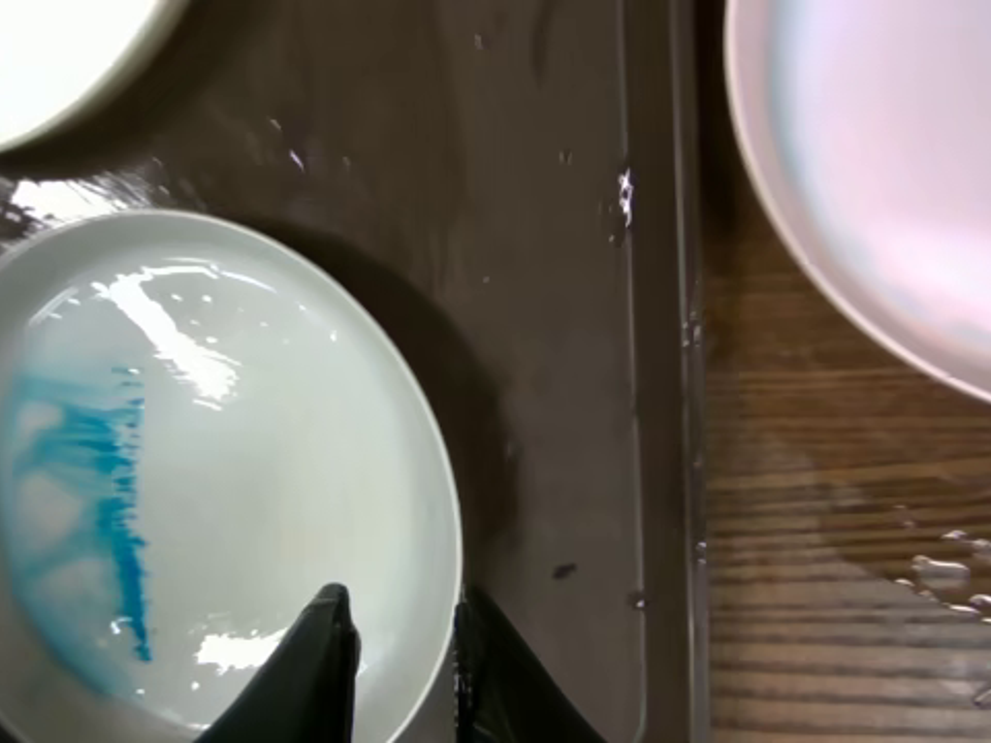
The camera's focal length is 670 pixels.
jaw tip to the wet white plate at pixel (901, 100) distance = 17 centimeters.
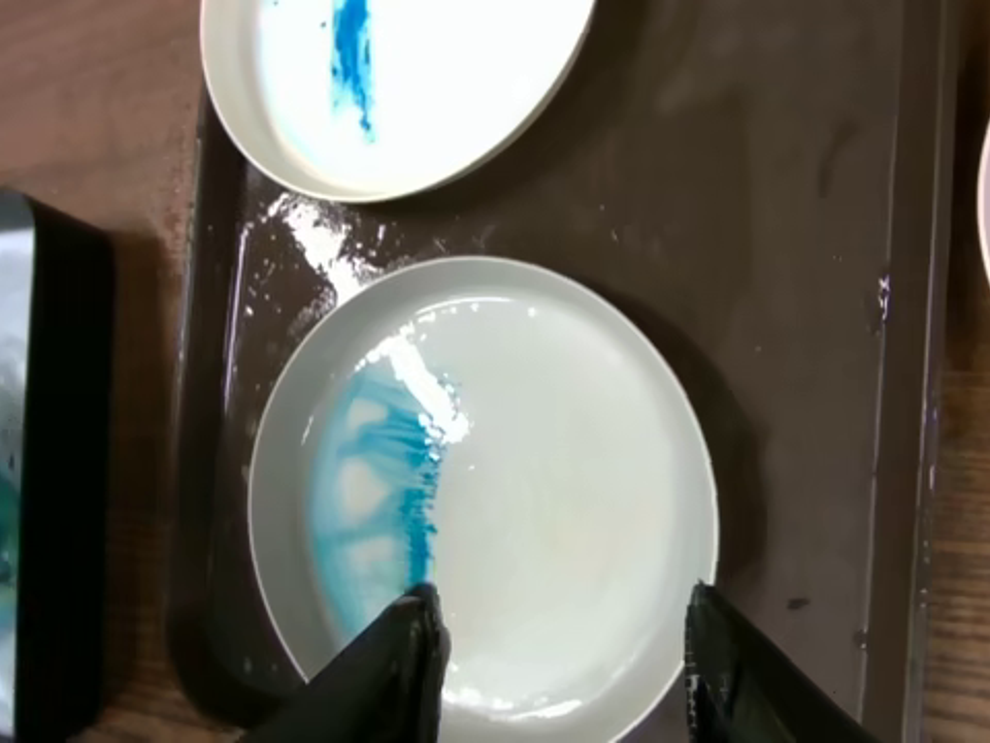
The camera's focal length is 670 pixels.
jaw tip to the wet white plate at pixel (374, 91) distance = 26 centimeters.
